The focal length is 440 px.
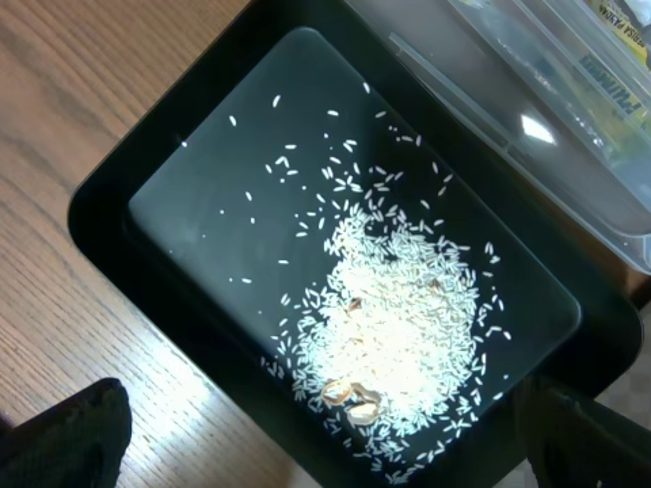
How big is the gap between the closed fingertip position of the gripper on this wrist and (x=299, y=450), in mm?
179

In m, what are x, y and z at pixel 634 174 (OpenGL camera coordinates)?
(0.176, 0.040, -0.251)

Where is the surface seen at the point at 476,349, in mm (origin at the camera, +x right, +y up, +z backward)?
(93, -64, -271)

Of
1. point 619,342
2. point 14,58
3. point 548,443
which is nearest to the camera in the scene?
point 548,443

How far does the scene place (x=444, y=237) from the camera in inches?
10.43

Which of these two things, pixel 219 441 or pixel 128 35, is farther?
pixel 219 441

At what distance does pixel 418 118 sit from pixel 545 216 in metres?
0.089

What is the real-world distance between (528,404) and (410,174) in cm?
18.5

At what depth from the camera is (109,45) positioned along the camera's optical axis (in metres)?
0.263

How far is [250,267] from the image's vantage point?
270 millimetres

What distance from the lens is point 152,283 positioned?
0.868 feet

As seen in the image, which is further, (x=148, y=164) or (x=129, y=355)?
(x=129, y=355)

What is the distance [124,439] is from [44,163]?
0.240 m

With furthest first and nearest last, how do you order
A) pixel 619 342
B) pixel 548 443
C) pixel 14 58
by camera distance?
1. pixel 14 58
2. pixel 619 342
3. pixel 548 443

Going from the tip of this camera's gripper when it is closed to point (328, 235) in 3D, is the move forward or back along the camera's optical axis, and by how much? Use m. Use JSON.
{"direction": "forward", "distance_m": 0.171}

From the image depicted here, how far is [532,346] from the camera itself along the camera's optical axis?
10.66 inches

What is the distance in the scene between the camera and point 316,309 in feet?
0.887

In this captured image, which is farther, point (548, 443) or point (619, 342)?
point (619, 342)

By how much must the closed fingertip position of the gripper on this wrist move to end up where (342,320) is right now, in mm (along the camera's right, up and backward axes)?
(13, -13, -174)

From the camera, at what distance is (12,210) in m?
0.273

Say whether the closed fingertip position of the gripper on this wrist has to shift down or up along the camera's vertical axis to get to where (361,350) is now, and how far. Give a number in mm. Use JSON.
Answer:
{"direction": "down", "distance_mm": 31}

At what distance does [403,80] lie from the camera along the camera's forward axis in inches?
9.15

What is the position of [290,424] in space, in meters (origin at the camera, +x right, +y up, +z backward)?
(-0.021, -0.111, -0.268)

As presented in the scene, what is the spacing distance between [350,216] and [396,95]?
0.242ft

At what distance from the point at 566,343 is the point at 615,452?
230mm

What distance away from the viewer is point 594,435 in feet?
0.231

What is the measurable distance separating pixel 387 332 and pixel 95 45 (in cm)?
24.8
